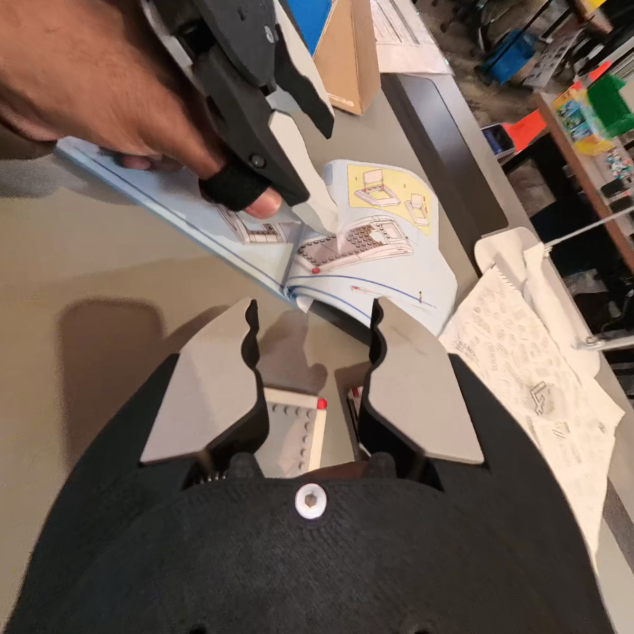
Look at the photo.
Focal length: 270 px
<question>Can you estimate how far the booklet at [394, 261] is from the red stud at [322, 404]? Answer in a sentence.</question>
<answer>The red stud at [322, 404] and the booklet at [394, 261] are 0.123 metres apart.</answer>
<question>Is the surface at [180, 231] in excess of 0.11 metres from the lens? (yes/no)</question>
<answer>yes</answer>
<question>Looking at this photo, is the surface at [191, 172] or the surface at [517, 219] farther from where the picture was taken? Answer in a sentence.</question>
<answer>Of the surface at [191, 172] and the surface at [517, 219], the more remote from the camera is the surface at [517, 219].</answer>
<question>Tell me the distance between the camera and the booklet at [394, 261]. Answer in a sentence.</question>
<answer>The booklet at [394, 261] appears at a camera distance of 0.210 metres.</answer>
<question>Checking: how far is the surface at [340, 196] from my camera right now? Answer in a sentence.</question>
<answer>Measured from the camera, the surface at [340, 196] is 0.214 metres away.</answer>
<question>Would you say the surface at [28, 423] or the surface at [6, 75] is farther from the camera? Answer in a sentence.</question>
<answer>Depth comparison of the surface at [28, 423] and the surface at [6, 75]: the farther is the surface at [28, 423].</answer>
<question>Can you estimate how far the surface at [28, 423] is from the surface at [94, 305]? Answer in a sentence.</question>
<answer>In the real scene, the surface at [94, 305] and the surface at [28, 423] are separated by 0.066 metres, point to point.</answer>
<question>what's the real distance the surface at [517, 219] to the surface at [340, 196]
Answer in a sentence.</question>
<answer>The vector from the surface at [517, 219] to the surface at [340, 196] has a length of 0.344 metres.</answer>
